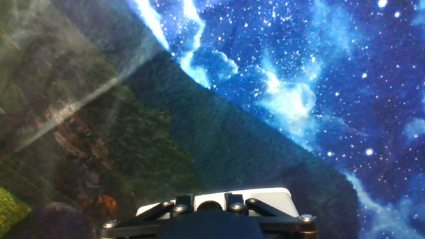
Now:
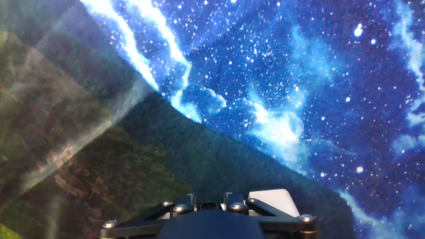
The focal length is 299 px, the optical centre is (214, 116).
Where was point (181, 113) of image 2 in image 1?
[190, 77]
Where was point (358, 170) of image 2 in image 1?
[368, 152]
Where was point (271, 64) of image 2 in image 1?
[289, 30]
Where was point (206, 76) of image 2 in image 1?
[220, 38]
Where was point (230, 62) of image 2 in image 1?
[246, 25]
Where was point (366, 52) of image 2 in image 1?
[388, 25]
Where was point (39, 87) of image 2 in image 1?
[43, 36]
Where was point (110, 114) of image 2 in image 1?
[116, 71]
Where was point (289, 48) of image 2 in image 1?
[309, 14]
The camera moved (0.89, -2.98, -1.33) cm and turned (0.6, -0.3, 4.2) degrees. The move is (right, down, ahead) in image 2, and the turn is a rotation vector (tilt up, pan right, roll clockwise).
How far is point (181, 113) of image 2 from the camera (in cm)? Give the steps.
Match in image 1: (190, 77)
Lens distortion: small
Without the rotation = (190, 77) rotated by (-0.6, 0.3, -4.2) degrees = (189, 82)
Shift in y = 82 - 113 = -31 px
Pixels from centre = 82 - 116 = -34 px
Depth = (focal length × move down - pixels from centre × move ahead) / shift = (299 × (-2.98) - (-34) × (-1.33)) / (-31) = (-891.02 - 45.22) / (-31) = -936.24 / (-31) = 30.2 cm
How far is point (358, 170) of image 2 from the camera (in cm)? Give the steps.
Match in image 1: (368, 152)
Lens distortion: small
Without the rotation = (368, 152) rotated by (-0.6, 0.3, -4.2) degrees = (373, 144)
Shift in y = 144 - 170 = -26 px
Pixels from centre = 144 - 116 = 28 px
Depth = (focal length × move down - pixels from centre × move ahead) / shift = (299 × (-2.98) - 28 × (-1.33)) / (-26) = (-891.02 - (-37.24)) / (-26) = -853.78 / (-26) = 32.8 cm
